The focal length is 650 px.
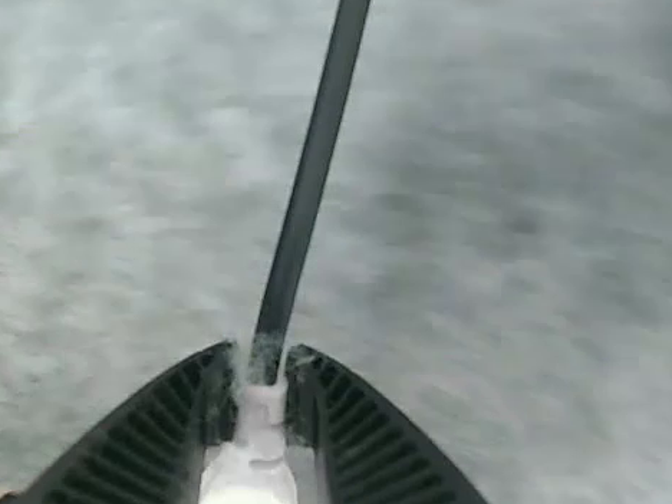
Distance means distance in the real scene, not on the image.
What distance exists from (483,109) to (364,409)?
0.094 meters

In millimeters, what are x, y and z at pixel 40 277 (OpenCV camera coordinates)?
(-82, 7, 177)

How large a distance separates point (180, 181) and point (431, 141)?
6.7 cm

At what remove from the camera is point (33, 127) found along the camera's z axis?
0.531 ft

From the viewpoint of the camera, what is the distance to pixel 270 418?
0.122 metres

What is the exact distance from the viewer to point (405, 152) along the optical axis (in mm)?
174

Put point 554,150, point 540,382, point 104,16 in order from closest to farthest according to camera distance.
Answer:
point 104,16, point 554,150, point 540,382

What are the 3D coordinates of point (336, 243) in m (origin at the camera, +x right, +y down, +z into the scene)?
(0.000, -0.002, 0.182)

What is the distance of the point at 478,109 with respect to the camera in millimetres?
171

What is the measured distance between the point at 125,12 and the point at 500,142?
0.100 metres

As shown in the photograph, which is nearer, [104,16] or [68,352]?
[104,16]

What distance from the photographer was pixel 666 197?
0.609 ft

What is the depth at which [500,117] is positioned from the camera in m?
0.173

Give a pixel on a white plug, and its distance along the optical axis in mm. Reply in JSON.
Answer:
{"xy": [250, 500], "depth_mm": 123}

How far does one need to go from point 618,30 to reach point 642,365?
3.94 inches

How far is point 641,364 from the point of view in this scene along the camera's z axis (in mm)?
206

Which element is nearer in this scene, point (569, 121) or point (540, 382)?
point (569, 121)

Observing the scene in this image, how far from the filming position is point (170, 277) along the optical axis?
181mm
